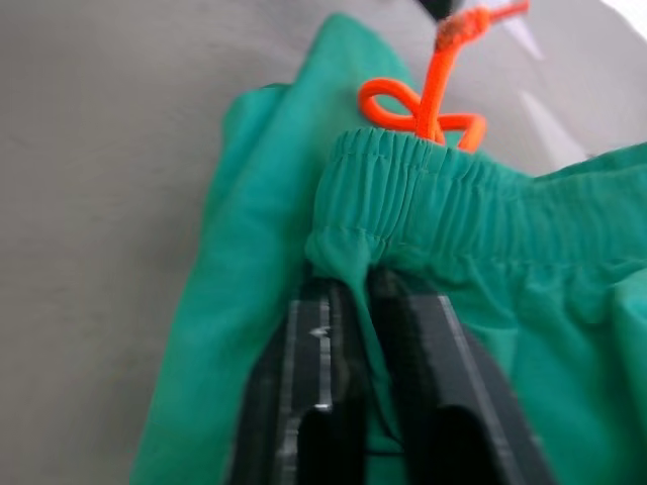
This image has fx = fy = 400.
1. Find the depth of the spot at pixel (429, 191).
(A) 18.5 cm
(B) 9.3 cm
(B) 9.3 cm
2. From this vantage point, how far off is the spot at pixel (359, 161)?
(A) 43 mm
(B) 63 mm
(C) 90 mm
(C) 90 mm
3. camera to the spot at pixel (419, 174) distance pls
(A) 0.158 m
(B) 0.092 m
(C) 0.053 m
(B) 0.092 m
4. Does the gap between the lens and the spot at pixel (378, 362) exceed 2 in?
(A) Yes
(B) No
(A) Yes
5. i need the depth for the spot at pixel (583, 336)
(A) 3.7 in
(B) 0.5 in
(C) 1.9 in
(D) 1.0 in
(A) 3.7 in
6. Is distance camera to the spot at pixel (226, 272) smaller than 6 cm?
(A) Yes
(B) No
(B) No
